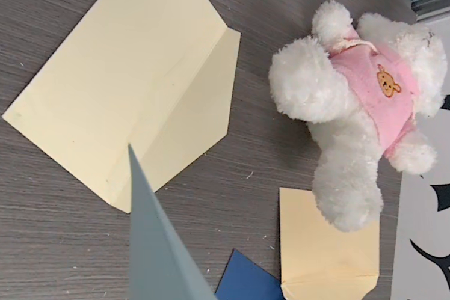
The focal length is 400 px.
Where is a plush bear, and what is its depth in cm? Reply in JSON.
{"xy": [355, 82], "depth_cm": 45.2}
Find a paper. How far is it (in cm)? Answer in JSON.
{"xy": [135, 82], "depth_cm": 36.8}
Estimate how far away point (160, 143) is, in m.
0.38
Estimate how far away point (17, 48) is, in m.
0.31
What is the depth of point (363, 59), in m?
0.46
